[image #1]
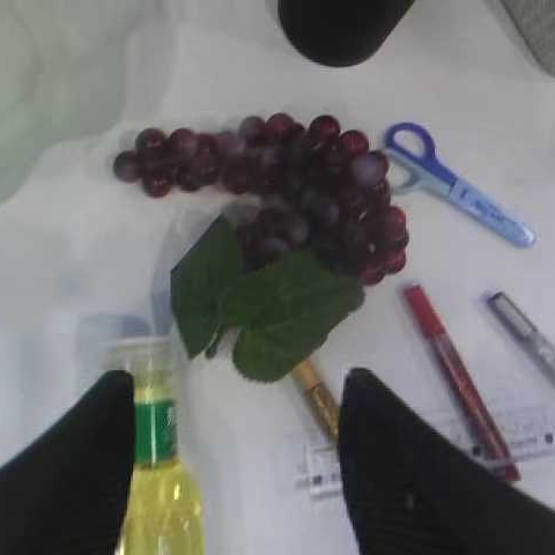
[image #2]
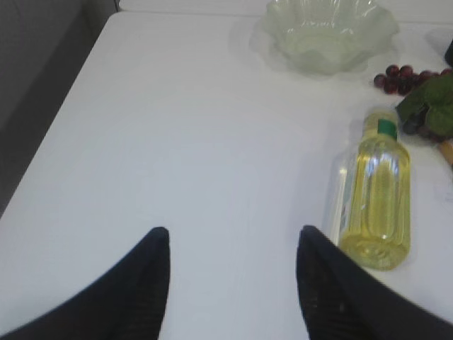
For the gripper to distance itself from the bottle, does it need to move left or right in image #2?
Left.
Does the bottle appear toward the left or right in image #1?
Left.
